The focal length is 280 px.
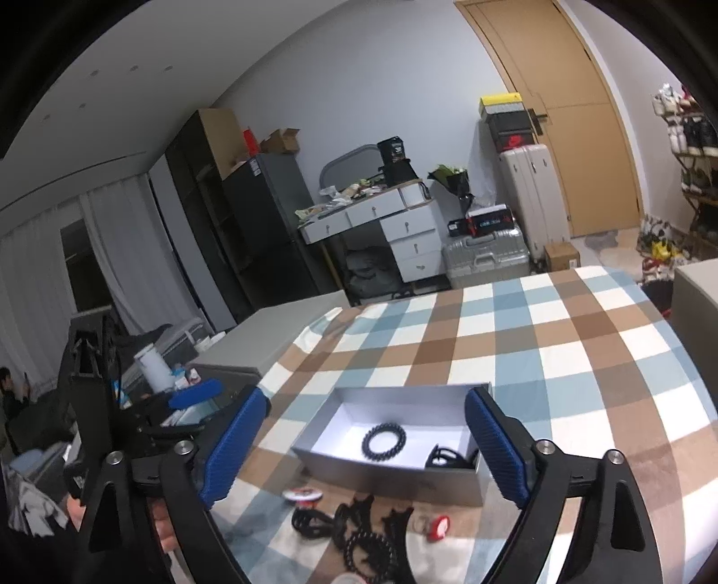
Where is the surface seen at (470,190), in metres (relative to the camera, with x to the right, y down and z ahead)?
(0.782, -0.912, 1.825)

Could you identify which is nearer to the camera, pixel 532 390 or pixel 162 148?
pixel 532 390

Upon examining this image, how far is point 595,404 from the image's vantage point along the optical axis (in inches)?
7.92

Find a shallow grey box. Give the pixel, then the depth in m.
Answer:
(386, 473), 0.195 m

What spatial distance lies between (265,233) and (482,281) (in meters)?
1.660

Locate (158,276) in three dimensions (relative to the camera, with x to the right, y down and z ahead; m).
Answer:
(-2.512, -0.432, 2.638)

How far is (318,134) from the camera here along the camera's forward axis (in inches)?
78.40

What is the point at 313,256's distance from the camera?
2.144 m

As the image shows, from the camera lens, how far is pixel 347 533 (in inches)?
7.68

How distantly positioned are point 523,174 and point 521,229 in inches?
14.23

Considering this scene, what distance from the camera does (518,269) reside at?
4.297ft

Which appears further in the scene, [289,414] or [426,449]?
[289,414]

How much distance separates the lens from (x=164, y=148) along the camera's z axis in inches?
82.93

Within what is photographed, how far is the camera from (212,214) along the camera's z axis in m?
2.263

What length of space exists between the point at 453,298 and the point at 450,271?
0.972 metres

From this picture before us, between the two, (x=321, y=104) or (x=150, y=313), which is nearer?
(x=321, y=104)

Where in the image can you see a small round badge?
(301, 494)

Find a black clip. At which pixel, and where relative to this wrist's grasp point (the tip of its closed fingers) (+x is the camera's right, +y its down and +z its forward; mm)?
[444,457], offset (67, 91, 82)

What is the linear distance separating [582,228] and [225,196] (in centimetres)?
306.0

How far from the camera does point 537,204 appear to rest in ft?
4.172

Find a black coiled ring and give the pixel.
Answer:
[384,440]
